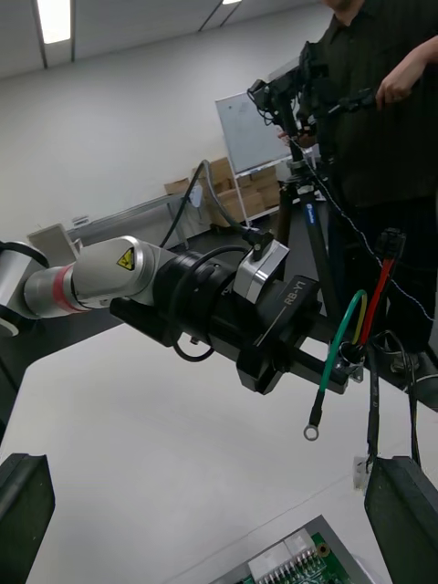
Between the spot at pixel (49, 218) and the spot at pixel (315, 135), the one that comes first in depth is the spot at pixel (315, 135).
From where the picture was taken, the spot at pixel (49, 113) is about 4.50 m away.
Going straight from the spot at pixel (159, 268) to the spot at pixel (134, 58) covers 5.39 m.
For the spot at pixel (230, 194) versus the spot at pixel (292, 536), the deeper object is the spot at pixel (230, 194).
